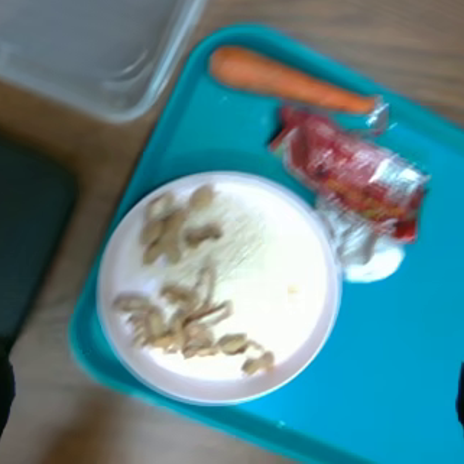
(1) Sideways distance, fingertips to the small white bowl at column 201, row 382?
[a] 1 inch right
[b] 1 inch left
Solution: b
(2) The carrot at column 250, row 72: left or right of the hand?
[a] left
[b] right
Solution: b
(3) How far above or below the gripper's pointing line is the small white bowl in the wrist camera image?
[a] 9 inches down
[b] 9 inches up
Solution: a
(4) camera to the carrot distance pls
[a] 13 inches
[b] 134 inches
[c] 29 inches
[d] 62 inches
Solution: a
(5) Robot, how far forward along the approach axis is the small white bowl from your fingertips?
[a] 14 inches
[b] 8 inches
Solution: b
